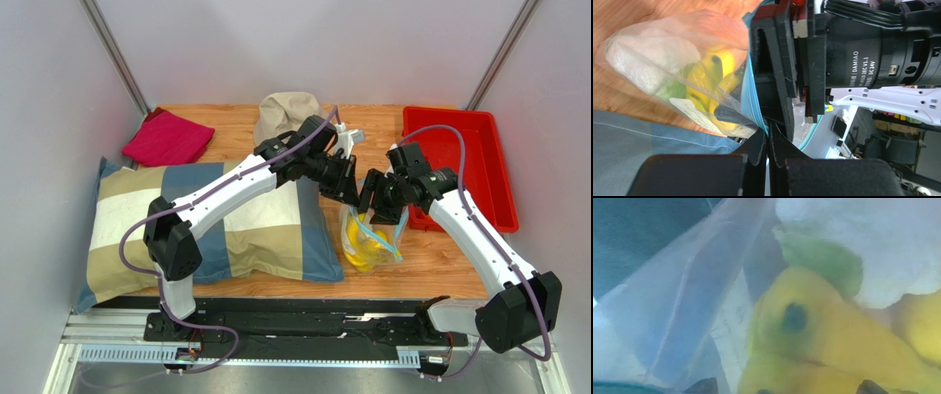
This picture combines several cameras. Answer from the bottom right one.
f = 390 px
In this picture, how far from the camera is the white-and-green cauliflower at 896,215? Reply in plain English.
The camera sees the white-and-green cauliflower at 896,215 at a depth of 8.4 in.

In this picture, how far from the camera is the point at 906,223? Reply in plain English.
The camera sees the point at 906,223 at a depth of 8.3 in.

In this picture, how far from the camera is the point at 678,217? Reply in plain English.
The camera sees the point at 678,217 at a depth of 9.3 in.

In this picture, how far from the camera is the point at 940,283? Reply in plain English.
The camera sees the point at 940,283 at a depth of 8.1 in.

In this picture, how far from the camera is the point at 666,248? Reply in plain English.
The camera sees the point at 666,248 at a depth of 9.2 in.

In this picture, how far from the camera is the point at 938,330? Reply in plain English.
The camera sees the point at 938,330 at a depth of 7.8 in.

